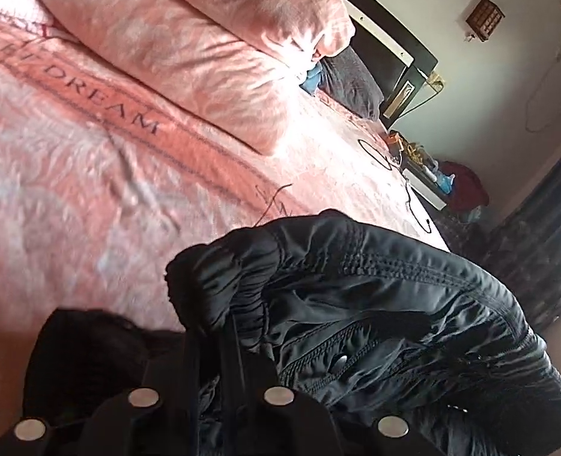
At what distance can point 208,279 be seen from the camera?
117 mm

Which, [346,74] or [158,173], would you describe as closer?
[158,173]

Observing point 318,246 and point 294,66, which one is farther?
point 294,66

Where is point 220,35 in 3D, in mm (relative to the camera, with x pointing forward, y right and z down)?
(586, -94, -343)

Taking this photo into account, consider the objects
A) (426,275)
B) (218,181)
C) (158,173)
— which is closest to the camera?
(426,275)

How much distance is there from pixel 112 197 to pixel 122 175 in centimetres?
4.8

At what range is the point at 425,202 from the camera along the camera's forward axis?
2178 mm

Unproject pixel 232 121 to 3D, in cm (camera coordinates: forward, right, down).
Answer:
(63.7, -8.1, -19.0)

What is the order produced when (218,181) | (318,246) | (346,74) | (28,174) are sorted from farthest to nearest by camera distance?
(346,74)
(218,181)
(28,174)
(318,246)

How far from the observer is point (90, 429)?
5.8 cm

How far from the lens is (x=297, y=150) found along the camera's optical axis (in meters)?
0.866

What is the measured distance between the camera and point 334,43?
0.640 m

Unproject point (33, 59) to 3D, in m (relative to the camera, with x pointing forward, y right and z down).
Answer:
(0.427, -0.364, -0.266)

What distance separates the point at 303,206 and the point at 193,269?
1.806 ft

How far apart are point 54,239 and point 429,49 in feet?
7.440

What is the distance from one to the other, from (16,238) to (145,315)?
132mm

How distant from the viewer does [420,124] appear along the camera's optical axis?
224.0cm

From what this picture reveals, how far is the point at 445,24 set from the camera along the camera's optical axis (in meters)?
1.832

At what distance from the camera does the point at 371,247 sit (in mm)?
150

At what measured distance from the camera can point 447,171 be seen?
2304 mm

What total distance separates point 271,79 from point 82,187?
0.430 metres

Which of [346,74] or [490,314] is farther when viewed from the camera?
[346,74]

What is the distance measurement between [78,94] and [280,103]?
0.359 metres
